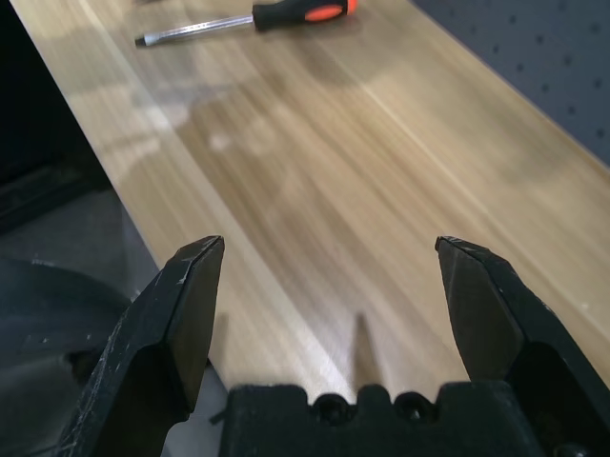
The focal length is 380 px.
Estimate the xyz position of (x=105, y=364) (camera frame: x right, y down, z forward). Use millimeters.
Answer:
(-39, 28, 75)

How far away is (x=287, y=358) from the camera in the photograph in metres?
0.195

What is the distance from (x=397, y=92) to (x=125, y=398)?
26.8cm

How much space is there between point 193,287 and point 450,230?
0.580ft

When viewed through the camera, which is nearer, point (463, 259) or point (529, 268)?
point (463, 259)

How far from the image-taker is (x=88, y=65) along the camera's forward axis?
11.27 inches

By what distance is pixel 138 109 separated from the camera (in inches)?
10.53

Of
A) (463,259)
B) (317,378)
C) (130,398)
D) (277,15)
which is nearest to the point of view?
(130,398)

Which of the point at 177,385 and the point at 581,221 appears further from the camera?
the point at 581,221

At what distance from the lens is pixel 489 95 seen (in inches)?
10.95

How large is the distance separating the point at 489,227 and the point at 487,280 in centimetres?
15.4

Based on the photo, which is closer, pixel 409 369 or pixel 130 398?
pixel 130 398

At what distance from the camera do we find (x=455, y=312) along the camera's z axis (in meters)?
0.110

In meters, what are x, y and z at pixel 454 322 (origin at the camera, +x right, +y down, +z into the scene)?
(0.045, 0.028, 0.110)

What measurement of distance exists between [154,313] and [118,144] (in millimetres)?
204

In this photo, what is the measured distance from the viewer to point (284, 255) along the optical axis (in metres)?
0.220

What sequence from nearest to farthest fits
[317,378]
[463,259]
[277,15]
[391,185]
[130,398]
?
[130,398] < [463,259] < [317,378] < [391,185] < [277,15]

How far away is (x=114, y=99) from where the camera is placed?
27.1 centimetres

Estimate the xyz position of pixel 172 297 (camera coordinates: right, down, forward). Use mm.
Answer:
(-31, 17, 91)

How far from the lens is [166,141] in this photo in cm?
25.5

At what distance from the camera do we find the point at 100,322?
0.373 m

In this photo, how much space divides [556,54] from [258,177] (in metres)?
0.209

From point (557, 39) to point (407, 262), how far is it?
17.4 centimetres
